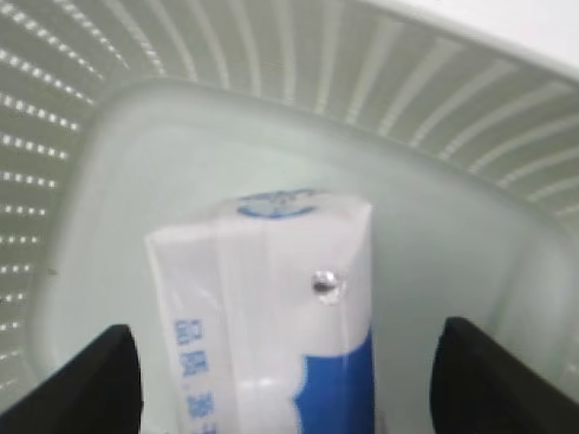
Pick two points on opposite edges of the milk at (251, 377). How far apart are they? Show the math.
Real span ≈ 3.1 cm
Edge pixels: (178, 383), (373, 368)
Apparent span = √((373 − 178)² + (383 − 368)²) = 196 px
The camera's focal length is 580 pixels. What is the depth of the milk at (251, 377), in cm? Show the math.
Depth = focal length × real span / apparent span = 580 × 3.1 / 196 = 9.2 cm
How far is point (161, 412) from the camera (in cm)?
19.9
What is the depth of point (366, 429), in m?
0.09
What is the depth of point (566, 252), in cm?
18.6
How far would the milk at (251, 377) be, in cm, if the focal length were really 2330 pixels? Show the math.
Depth = focal length × real span / apparent span = 2330 × 3.1 / 196 = 36.9 cm
